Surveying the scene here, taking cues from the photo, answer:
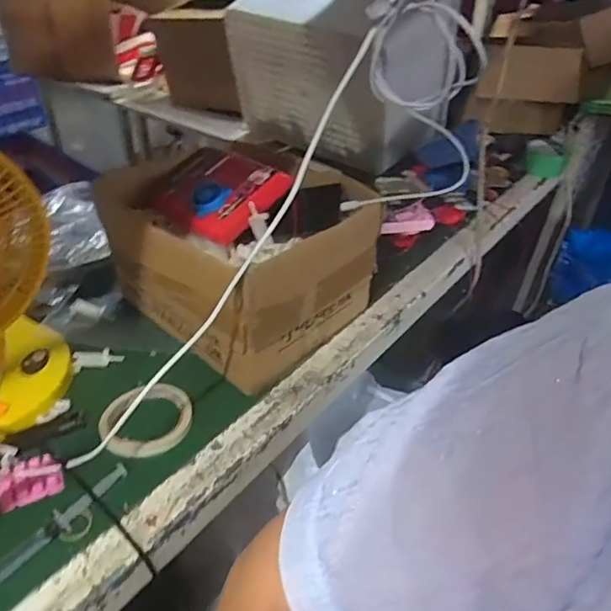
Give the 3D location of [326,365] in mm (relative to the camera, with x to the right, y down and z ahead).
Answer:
(26, 75, 646)

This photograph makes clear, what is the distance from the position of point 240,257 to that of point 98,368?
0.230m

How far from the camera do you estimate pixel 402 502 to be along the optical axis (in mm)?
228

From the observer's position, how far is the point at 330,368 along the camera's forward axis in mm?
644

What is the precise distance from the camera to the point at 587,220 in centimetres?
141.4

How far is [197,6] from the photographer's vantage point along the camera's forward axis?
1378 millimetres

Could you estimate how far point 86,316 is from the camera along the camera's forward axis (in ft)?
2.355

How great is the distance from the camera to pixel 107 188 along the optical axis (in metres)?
0.692

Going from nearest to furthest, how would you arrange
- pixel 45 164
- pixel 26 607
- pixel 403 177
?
pixel 26 607 < pixel 403 177 < pixel 45 164

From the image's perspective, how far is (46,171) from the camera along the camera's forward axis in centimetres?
202.1

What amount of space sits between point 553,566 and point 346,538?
0.294 ft

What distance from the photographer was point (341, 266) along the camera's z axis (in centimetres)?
63.4

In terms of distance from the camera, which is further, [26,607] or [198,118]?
[198,118]

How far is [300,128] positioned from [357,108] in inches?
8.11

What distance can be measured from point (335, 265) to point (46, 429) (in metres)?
0.372

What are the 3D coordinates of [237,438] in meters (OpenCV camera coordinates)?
(-0.073, 0.143, 0.559)

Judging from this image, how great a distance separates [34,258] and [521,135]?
3.540 feet

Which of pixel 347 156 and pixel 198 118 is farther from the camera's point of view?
pixel 198 118

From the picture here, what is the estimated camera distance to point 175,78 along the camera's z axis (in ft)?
4.864

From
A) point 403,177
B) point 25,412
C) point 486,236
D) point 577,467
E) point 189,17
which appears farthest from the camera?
point 189,17

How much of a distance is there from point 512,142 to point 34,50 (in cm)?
143.0

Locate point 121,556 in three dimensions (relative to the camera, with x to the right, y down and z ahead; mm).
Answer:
(-163, 223, 463)

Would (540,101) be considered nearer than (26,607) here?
No
